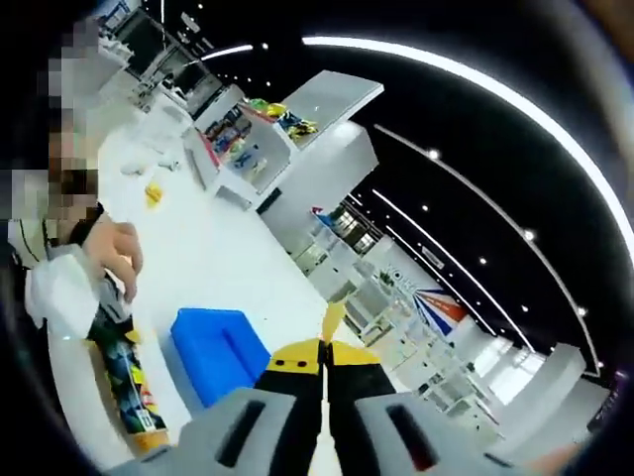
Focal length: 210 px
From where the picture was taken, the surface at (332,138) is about 300.7cm away.
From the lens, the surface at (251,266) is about 82.2cm away.
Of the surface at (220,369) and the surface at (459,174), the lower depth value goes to the surface at (220,369).
